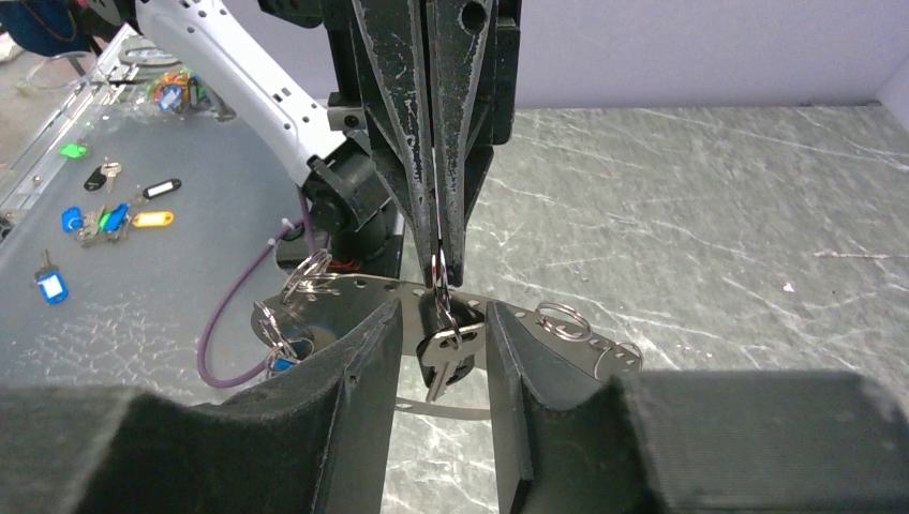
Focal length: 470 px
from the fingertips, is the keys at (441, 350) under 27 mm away yes
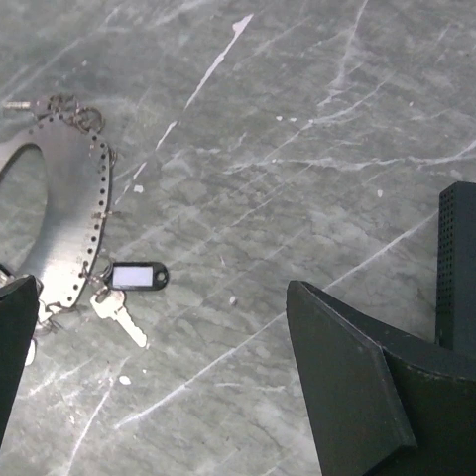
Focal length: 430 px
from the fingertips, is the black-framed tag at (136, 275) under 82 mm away no
